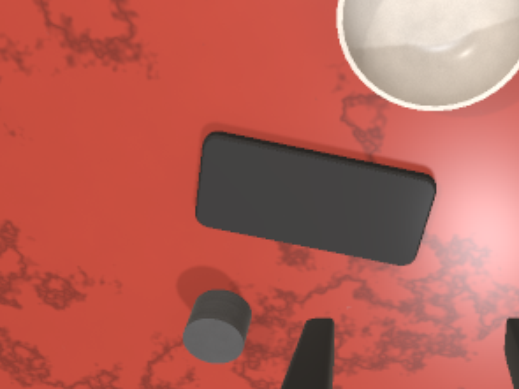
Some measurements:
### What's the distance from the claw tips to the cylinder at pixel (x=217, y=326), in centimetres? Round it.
38 centimetres

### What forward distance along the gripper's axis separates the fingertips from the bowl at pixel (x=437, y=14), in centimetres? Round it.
28 centimetres

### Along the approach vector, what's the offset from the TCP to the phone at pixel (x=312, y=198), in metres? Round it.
0.29 metres

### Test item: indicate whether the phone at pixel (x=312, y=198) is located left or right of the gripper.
Left

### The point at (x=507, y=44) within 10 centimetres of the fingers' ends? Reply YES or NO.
NO

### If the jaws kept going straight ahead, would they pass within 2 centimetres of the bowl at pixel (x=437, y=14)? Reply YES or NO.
NO

